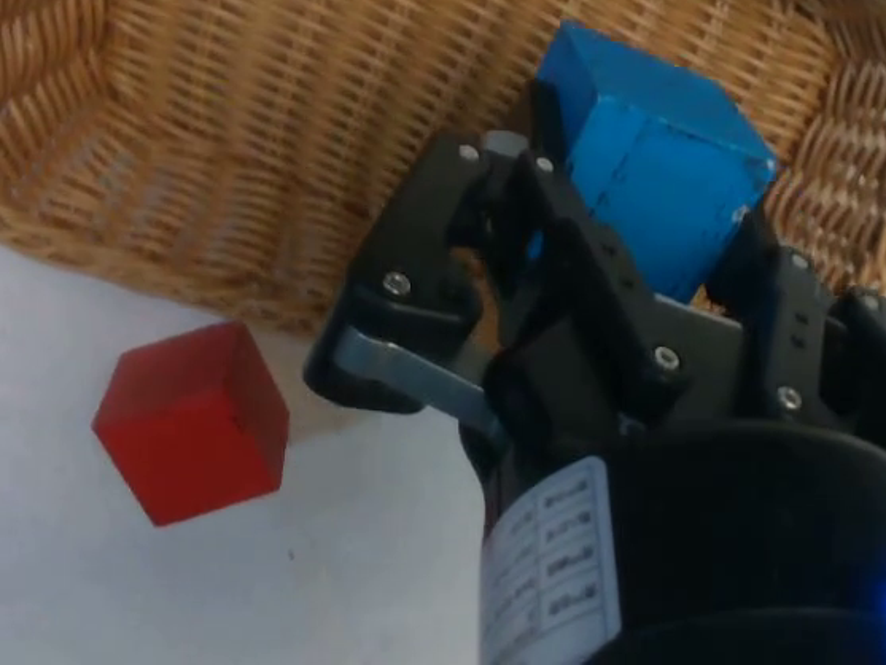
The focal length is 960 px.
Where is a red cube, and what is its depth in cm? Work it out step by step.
Pixel: (194, 423)
Edges: (107, 452), (280, 395)
Size in pixels = √((280 − 107)² + (452 − 395)²) = 182 px
True size ≈ 6.9 cm
Distance = focal length × true size ÷ size in pixels = 960 × 6.9 ÷ 182 = 36.4 cm
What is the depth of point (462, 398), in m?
0.15
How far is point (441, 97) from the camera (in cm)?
33.4
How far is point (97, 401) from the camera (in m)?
0.39
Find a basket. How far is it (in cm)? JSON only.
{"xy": [287, 107], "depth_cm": 32.9}
